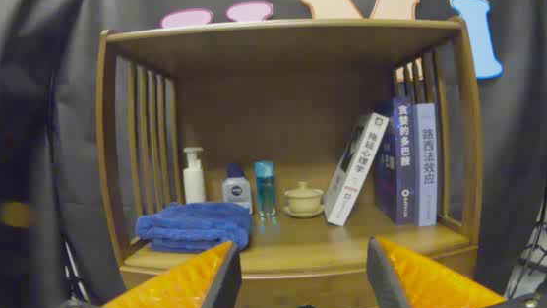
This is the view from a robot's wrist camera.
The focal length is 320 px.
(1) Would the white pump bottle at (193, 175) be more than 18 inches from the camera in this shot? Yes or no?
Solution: Yes.
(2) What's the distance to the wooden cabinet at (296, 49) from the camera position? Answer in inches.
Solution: 21 inches, roughly.
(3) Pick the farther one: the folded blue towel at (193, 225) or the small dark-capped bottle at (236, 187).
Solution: That would be the small dark-capped bottle.
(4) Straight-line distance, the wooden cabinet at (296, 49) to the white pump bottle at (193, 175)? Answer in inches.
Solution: They're about 15 inches apart.
